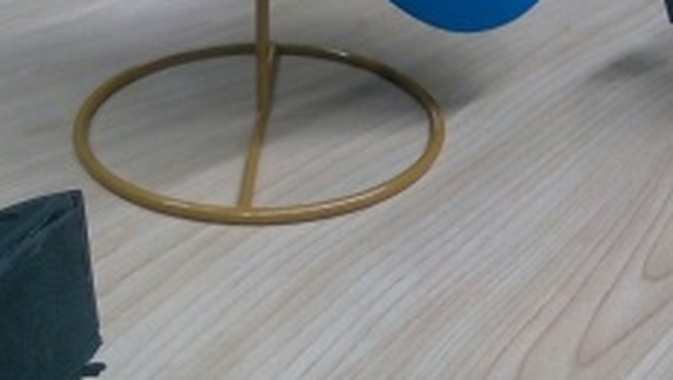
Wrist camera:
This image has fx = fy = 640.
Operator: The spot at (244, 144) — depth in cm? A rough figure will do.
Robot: ~27 centimetres.
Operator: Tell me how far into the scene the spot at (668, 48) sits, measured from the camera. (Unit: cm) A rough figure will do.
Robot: ~38 centimetres.
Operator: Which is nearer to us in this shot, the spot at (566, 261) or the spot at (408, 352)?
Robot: The spot at (408, 352).
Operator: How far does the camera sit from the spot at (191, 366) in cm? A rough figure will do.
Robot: ~17 centimetres.
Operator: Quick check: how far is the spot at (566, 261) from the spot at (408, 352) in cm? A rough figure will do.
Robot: ~7 centimetres.
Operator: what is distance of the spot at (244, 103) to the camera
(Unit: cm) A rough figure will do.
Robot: ~30 centimetres.
